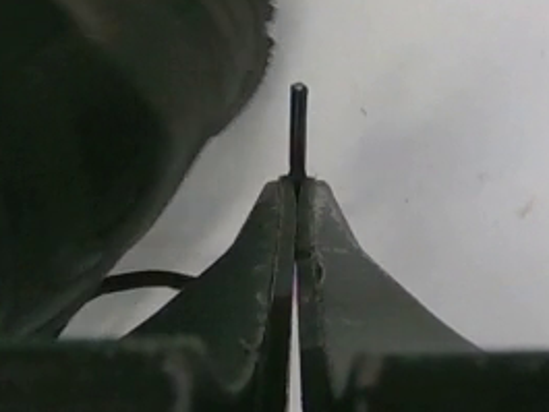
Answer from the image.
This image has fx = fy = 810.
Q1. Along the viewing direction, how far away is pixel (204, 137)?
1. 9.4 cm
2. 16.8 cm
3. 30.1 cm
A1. 2

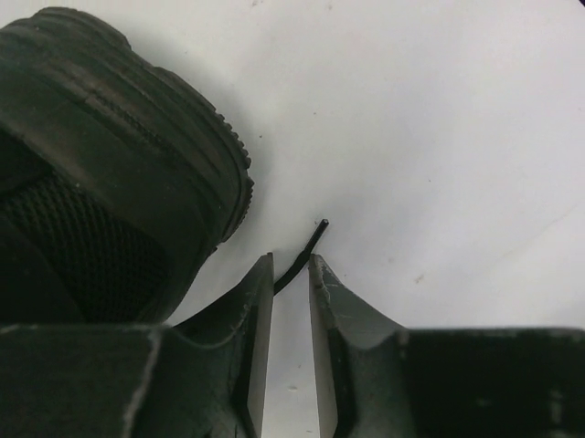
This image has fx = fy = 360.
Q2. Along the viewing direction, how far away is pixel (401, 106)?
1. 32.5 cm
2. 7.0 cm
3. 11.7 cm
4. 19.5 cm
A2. 3

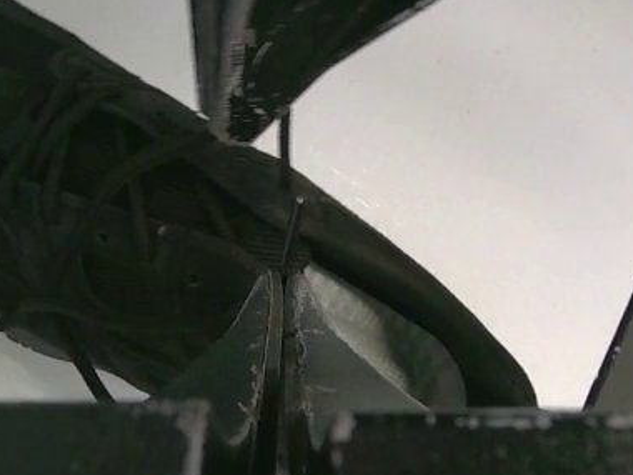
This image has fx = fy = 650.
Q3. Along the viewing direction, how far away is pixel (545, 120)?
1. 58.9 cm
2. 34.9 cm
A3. 2

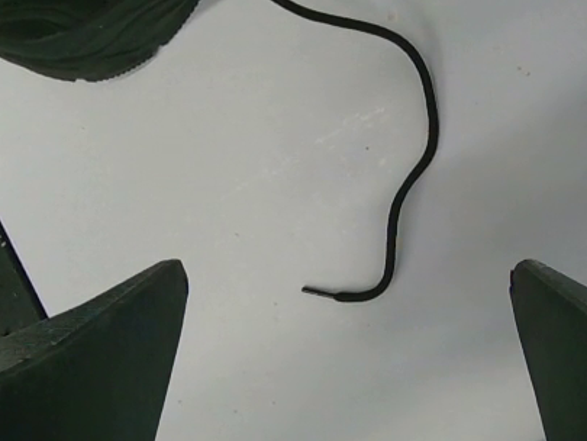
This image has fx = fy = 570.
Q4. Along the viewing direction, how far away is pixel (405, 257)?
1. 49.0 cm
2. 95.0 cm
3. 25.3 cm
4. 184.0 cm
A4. 3

